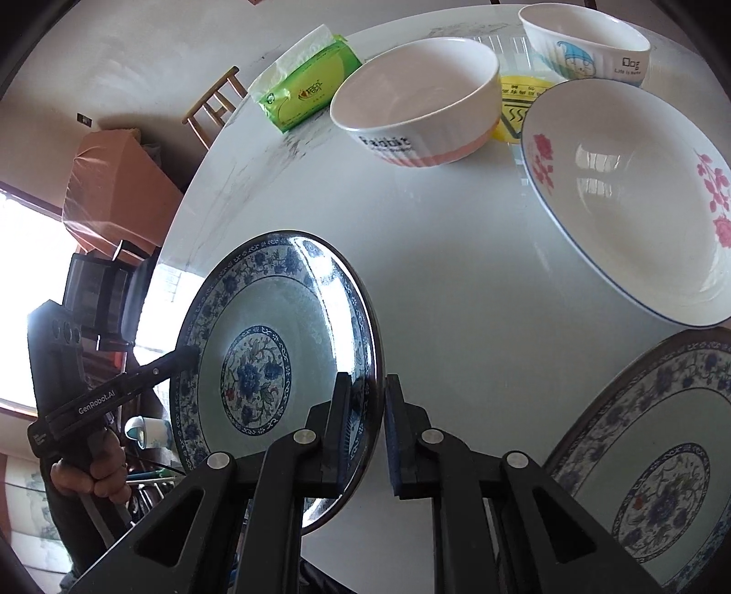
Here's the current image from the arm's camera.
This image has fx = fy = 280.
Give me the depth of point (249, 470). (in cm) 6.7
Is the camera more than 40 centimeters away from point (355, 114)? Nope.
distance camera point (326, 490)
(in cm) 6.4
What distance separates point (346, 123) from the camera? (in cm) 15.0
Could you work out the distance between point (326, 490) and point (355, 114)? (in cm) 20.8
how far away is point (312, 308) from the camera in this shot
(in cm) 15.8
